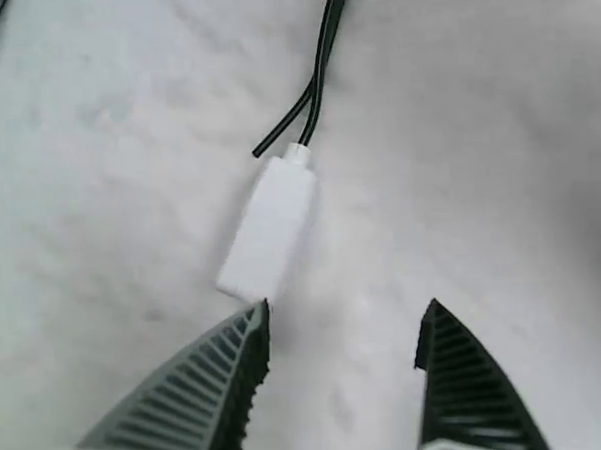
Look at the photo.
The picture puts the spot at pixel (314, 179) at a depth of 161 mm.
The depth gap between the spot at pixel (84, 47) and the farther spot at pixel (43, 378) is 28 mm.
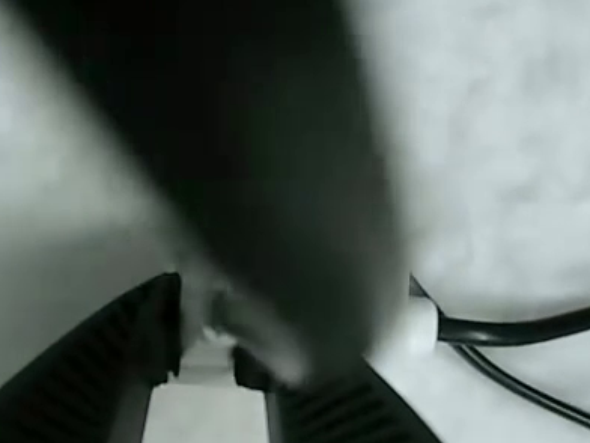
The picture puts the spot at pixel (422, 89) at a depth of 166 mm.
The depth gap between the spot at pixel (101, 360) and the farther spot at pixel (527, 205) is 62 mm.
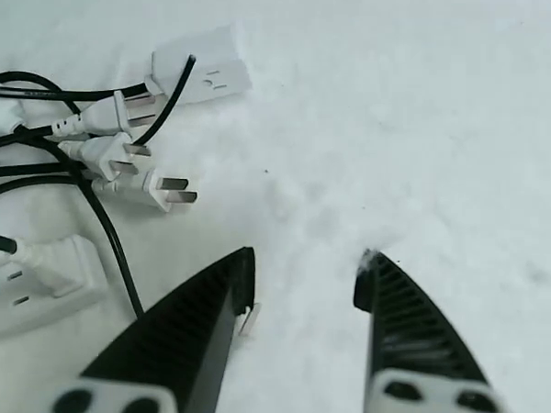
The picture puts the spot at pixel (524, 195) at a depth of 211 mm.
